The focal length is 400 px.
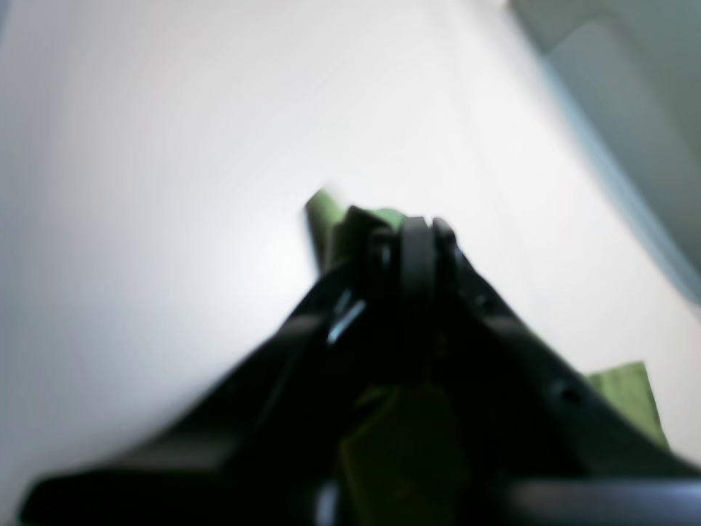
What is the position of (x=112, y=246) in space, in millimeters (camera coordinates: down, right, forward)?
(-9, -133, 243)

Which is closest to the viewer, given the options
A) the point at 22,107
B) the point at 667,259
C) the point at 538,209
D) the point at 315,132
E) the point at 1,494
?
the point at 1,494

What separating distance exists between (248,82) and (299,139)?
59 millimetres

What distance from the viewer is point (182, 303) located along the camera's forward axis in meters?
0.247

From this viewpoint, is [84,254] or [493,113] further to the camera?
[493,113]

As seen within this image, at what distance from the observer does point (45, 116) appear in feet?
0.832

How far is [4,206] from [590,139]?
752mm

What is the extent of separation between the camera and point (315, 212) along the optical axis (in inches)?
12.28

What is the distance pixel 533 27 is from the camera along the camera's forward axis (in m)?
0.631

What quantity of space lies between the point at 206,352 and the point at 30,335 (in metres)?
0.079

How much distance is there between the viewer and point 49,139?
250 mm

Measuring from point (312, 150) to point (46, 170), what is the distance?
17.2 centimetres

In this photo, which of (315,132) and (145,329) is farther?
(315,132)

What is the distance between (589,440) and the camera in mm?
50

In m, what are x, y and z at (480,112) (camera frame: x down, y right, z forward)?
(-0.192, 0.166, 0.490)

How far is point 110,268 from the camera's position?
0.782ft

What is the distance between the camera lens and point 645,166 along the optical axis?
0.639m

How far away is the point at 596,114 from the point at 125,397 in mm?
764

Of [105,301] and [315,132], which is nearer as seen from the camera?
[105,301]

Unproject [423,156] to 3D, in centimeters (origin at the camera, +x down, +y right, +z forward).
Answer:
(-10.9, 7.6, 40.2)

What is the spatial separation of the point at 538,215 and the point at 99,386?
17.68 inches

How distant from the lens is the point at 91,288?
230 millimetres

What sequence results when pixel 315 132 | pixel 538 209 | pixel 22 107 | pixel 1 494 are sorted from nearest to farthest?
pixel 1 494
pixel 22 107
pixel 315 132
pixel 538 209
